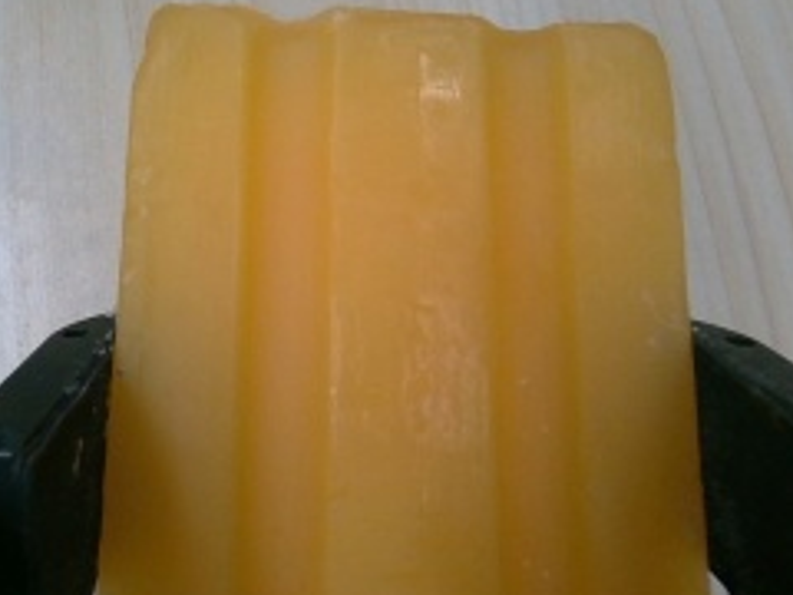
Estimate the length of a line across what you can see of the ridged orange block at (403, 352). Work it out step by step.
True size ≈ 6.6 cm
Edges: (117, 352), (688, 352)
Apparent size = 688 − 117 = 571 px
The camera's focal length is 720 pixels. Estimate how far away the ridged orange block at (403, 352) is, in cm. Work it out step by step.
Depth = focal length × true size / apparent size = 720 × 6.6 / 571 = 8.3 cm
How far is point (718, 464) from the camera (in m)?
0.080
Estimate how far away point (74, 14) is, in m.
0.209
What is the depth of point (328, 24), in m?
0.087
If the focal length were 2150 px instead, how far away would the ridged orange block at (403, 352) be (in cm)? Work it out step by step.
Depth = focal length × true size / apparent size = 2150 × 6.6 / 571 = 24.9 cm
